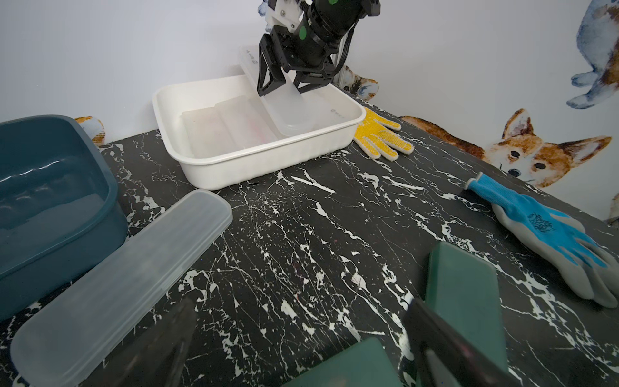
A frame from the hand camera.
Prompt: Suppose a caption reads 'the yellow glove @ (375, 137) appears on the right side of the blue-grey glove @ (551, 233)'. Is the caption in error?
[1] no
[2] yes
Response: 2

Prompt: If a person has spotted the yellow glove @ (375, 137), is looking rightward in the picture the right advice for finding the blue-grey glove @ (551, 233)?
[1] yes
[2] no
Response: 1

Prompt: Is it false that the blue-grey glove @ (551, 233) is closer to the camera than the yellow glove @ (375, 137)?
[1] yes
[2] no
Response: 2

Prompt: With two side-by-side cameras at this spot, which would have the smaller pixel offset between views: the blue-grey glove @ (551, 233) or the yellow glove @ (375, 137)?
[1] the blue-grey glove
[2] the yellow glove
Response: 2

